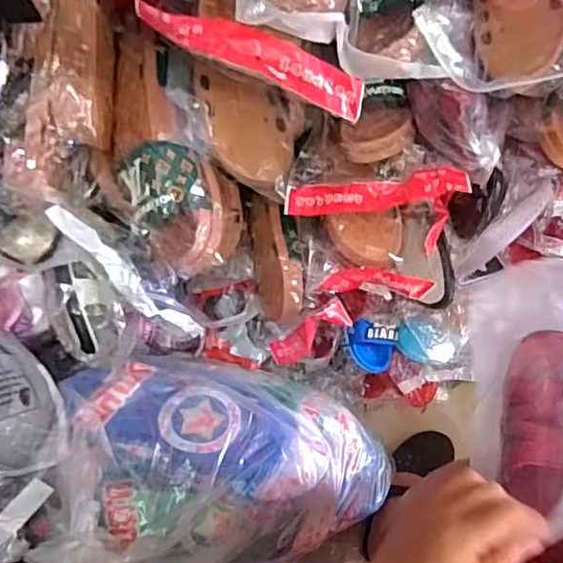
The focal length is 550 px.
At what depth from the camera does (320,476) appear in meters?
0.657

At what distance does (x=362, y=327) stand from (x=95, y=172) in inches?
14.58

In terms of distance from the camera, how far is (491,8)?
1.985 ft

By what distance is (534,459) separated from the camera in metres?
0.341

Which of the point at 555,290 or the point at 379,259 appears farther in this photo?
the point at 379,259

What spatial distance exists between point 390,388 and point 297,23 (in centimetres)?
57.6

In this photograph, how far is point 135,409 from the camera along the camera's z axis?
2.214 ft

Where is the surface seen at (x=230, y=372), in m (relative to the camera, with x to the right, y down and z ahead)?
(-0.064, 0.130, 0.782)

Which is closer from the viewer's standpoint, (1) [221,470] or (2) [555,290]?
(2) [555,290]

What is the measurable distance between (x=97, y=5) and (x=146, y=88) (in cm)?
7.2

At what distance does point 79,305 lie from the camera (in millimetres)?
674

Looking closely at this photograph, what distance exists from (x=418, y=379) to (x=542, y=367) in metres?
0.516

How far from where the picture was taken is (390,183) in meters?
0.600

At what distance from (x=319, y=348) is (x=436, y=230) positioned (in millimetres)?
230

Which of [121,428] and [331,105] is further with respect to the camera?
[121,428]

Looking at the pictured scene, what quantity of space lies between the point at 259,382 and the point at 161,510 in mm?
221

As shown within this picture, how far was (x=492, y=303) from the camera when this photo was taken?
56.4 centimetres

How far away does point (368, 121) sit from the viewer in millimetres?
631

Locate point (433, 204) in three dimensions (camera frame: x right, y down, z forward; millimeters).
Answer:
(189, -90, 685)

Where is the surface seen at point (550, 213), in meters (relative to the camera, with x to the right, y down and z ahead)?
(0.312, -0.078, 0.620)

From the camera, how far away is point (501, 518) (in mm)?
279
